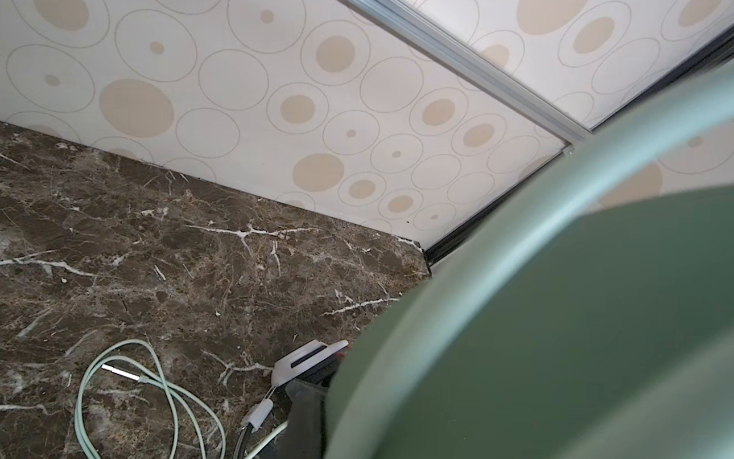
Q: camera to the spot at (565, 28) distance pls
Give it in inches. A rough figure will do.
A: about 23 in
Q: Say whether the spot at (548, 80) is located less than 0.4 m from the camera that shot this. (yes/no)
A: no
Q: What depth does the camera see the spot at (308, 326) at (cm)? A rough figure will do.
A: about 67 cm
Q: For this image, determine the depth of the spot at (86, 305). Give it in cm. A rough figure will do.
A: about 47 cm
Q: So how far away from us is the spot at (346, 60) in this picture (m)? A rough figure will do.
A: about 0.56 m
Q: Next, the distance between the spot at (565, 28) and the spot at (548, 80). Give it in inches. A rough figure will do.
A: about 4 in
